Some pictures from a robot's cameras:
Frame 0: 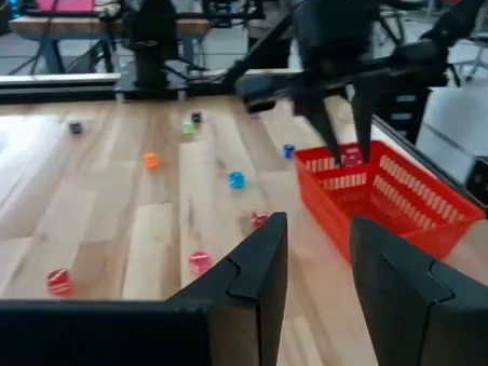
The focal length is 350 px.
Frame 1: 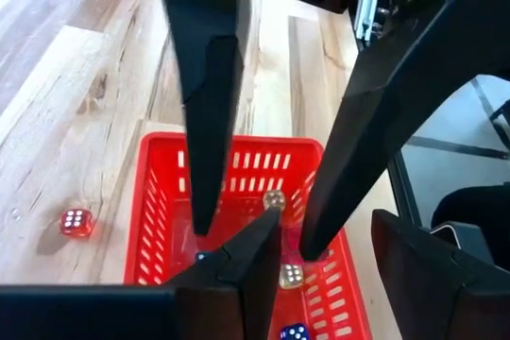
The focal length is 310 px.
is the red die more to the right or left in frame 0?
left
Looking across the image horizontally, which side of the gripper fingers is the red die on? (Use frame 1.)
left
